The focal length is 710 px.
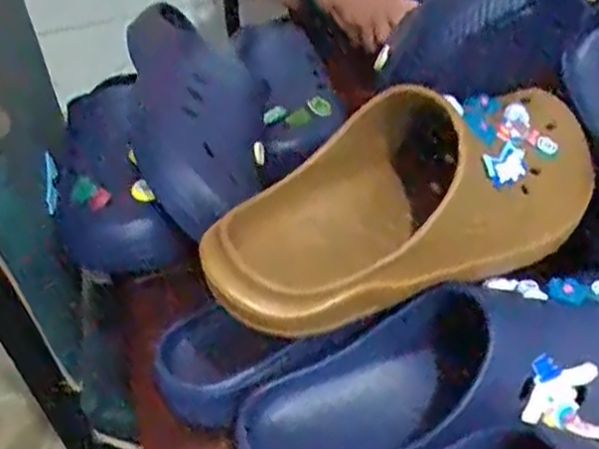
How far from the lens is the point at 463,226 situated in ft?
1.353

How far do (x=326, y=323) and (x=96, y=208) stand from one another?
31.5cm

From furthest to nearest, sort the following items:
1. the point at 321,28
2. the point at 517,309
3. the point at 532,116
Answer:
1. the point at 321,28
2. the point at 532,116
3. the point at 517,309

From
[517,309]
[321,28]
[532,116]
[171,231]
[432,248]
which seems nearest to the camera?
[432,248]

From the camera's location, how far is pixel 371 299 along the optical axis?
1.322 ft

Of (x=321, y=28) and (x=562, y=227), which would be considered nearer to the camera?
(x=562, y=227)

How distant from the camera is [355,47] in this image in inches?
33.63

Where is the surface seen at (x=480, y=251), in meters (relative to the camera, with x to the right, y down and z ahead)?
(0.109, 0.016, 0.431)

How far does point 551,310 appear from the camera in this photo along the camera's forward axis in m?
0.456

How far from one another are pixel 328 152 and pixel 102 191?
0.276 meters

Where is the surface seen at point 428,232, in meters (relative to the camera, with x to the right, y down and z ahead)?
(0.072, 0.005, 0.400)

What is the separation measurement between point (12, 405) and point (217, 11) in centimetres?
105.8

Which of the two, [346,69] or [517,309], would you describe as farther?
[346,69]

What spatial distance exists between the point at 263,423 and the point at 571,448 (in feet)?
0.620

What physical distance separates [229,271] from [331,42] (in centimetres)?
49.9

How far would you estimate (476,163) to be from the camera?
41.1cm

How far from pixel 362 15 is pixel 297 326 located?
55.8 centimetres

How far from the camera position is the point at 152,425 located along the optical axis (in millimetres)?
787

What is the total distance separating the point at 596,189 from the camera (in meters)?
0.507

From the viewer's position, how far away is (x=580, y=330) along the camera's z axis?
449 mm

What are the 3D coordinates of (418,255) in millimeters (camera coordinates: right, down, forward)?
(67, 18, 404)

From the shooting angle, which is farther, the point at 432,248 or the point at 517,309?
the point at 517,309

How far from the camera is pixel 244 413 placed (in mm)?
459
